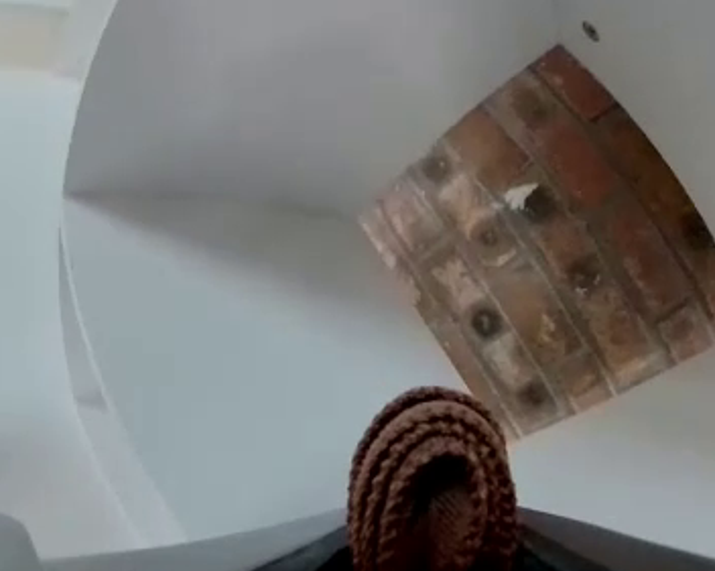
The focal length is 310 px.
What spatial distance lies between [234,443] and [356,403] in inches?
2.86

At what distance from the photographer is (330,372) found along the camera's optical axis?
0.552 ft

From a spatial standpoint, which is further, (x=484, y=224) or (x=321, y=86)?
(x=484, y=224)

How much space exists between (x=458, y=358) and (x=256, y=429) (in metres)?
0.266

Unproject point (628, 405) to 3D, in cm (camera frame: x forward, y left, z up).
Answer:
(15.0, -18.8, -7.8)

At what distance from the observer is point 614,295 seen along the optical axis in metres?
0.228

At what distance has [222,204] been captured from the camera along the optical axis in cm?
19.2

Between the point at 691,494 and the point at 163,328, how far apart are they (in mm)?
230

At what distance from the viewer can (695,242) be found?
0.177m

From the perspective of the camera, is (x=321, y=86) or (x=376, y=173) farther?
(x=376, y=173)

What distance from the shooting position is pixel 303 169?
210 mm

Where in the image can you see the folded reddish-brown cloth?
(431,486)

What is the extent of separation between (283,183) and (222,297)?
94 millimetres

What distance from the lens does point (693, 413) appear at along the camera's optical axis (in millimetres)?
93

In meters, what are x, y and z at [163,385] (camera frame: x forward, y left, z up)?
(0.109, 0.075, -0.034)

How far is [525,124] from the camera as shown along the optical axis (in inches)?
10.78

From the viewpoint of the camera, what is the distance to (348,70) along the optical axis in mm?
157

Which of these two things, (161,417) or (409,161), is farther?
(409,161)
